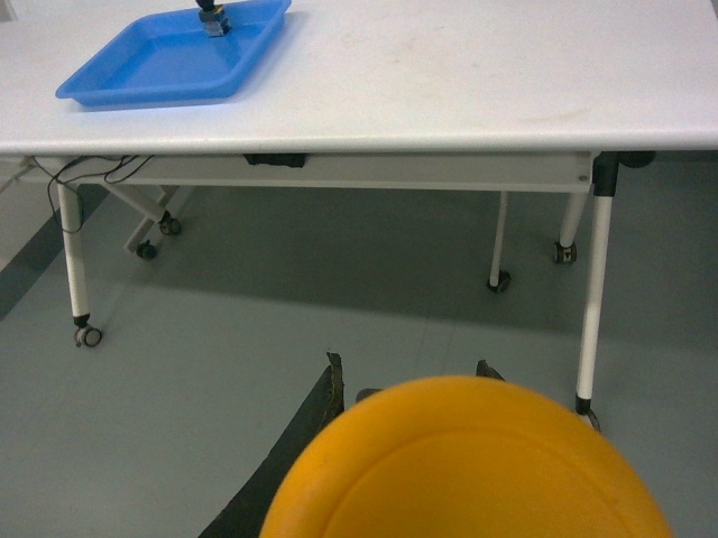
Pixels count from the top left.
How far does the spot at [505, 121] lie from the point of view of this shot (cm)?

45.6 centimetres

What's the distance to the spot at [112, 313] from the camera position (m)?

1.400 metres

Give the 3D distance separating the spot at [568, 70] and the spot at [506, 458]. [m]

0.528 metres

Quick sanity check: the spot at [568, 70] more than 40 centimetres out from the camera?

Yes

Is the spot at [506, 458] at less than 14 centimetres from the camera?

Yes

